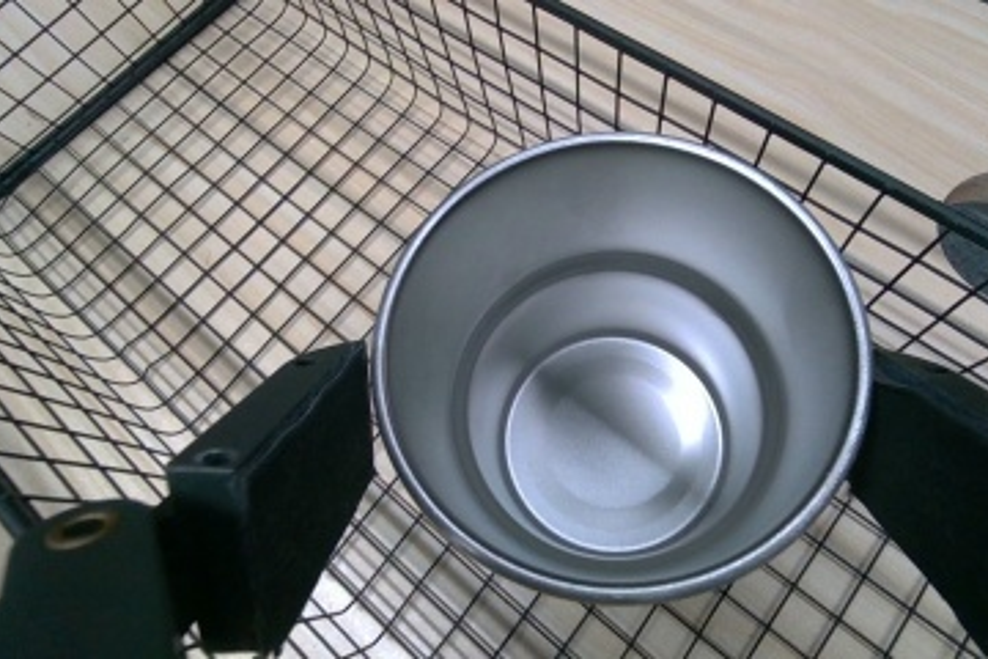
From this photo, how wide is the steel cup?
The steel cup: about 6.8 cm.

